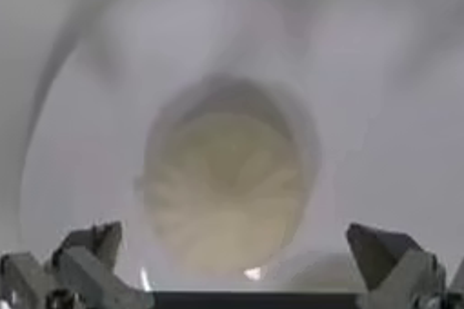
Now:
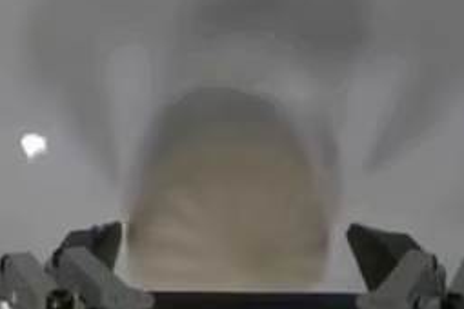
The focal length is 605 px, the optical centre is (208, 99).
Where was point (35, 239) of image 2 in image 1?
out of view
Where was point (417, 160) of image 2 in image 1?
out of view
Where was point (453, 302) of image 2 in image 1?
on the gripper
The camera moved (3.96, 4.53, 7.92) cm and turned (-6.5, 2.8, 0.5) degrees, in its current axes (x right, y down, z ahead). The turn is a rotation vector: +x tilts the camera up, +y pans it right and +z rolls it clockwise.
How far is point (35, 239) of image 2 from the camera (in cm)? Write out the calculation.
In image 1: out of view, so can't triangulate
Depth ≈ 24.7 cm
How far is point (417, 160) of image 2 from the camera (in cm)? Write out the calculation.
In image 1: out of view, so can't triangulate
Depth ≈ 26.1 cm
